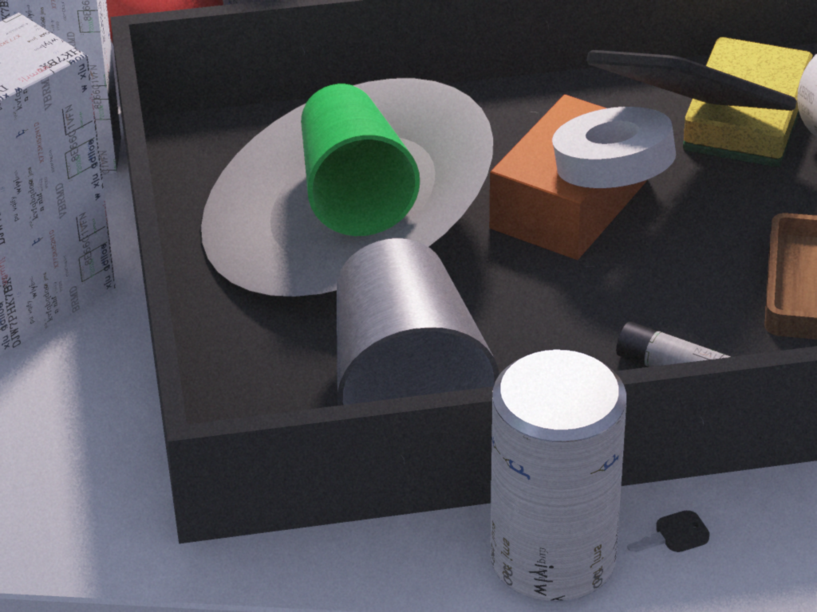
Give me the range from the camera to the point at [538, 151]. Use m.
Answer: That's 1.44 m.
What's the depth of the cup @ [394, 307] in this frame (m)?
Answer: 1.27 m or so.
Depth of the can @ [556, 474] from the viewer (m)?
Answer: 1.16 m from the camera.
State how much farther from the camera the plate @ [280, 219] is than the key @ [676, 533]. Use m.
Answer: 0.20 m behind.
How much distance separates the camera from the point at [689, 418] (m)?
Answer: Depth: 1.27 m.
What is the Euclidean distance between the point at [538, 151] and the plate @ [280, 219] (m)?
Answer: The distance is about 0.16 m.
